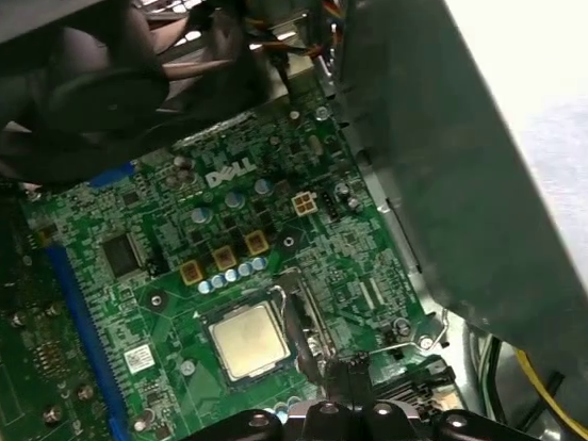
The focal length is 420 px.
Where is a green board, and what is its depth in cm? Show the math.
Pixel: (176, 215)
Endpoints: (100, 334), (375, 204)
Size in pixels = √((375 - 100)² + (334 - 204)²) = 304 px
Physical size ≈ 15.8 cm
Distance from the camera = focal length · physical size / size in pixels = 420 · 15.8 / 304 = 21.8 cm
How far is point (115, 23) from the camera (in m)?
0.11
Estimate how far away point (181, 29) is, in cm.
12.5
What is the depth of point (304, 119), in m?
0.23
